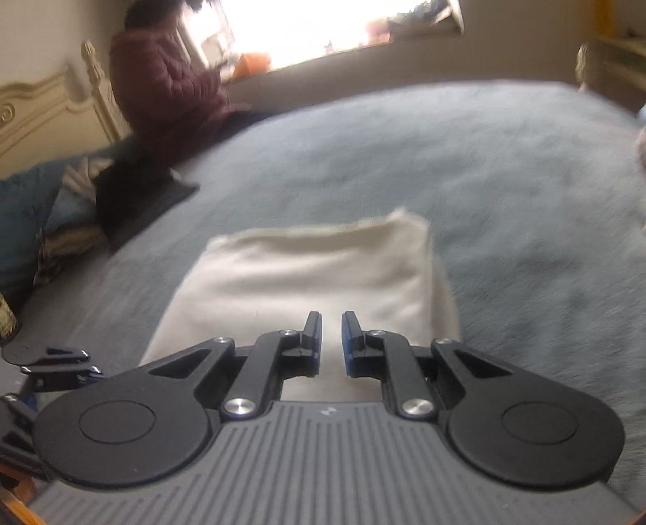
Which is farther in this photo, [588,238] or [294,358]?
[588,238]

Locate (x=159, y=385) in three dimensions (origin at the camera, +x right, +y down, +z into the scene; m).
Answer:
(-0.042, 0.032, 0.061)

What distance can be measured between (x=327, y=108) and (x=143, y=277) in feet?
2.256

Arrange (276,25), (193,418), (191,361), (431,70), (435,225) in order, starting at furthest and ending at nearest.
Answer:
(276,25) > (431,70) > (435,225) > (191,361) > (193,418)

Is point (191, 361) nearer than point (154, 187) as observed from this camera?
Yes

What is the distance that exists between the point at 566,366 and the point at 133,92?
112.9 centimetres

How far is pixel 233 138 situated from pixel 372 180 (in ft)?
2.081

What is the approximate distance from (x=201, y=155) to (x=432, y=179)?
2.441ft

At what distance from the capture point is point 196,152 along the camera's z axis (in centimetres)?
89.4

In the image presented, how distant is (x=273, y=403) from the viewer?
0.063 m

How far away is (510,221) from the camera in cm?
29.6

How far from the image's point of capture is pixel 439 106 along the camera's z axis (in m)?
0.612

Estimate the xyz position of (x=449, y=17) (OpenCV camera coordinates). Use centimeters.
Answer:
(61.3, -124.5, 114.1)

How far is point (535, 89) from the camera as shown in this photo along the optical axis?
589 mm

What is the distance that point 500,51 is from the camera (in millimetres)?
1087

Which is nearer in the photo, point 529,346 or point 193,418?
point 193,418

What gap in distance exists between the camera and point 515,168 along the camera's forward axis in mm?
362

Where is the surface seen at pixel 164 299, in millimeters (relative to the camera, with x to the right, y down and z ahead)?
(-227, 59, 365)

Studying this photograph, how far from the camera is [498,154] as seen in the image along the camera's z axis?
397 millimetres

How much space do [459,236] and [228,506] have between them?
31.8 centimetres

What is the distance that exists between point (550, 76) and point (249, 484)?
5.867 feet

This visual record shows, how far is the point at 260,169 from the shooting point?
0.593 meters

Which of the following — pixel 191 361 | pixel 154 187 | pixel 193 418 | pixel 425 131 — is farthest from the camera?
pixel 154 187
